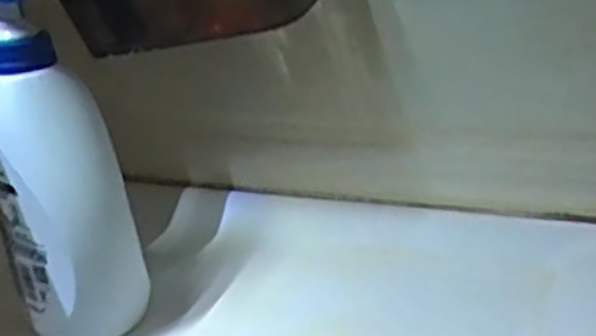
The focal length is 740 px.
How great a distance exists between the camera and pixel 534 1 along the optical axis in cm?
44.1

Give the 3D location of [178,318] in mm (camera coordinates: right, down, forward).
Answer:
(-74, 94, 472)

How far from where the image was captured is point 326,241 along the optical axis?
517mm

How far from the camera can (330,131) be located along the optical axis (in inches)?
20.73

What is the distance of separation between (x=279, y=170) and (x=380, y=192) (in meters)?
0.081

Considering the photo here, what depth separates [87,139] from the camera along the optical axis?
1.364 feet

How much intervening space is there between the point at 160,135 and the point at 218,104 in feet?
0.207

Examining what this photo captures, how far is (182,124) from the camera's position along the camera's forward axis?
0.569m

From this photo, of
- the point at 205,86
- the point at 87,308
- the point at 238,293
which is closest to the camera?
the point at 87,308

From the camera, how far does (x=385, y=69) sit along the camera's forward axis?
1.634 feet

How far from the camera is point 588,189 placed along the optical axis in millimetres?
452

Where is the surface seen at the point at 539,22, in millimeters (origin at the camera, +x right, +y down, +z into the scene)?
(159, -96, 473)

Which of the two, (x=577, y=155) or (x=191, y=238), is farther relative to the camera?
(x=191, y=238)

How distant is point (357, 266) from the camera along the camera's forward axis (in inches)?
19.33

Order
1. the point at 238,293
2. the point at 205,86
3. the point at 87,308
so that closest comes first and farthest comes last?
the point at 87,308 < the point at 238,293 < the point at 205,86

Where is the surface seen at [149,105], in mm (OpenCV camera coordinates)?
(-113, -48, 573)

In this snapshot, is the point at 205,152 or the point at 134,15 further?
the point at 205,152

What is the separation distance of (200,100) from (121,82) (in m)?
0.067

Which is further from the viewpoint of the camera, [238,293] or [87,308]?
[238,293]

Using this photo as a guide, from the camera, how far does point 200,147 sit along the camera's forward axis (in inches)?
22.64

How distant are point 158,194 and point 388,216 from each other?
0.198 m

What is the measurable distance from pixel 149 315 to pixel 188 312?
0.025 metres

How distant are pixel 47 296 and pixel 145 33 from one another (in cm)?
16.6
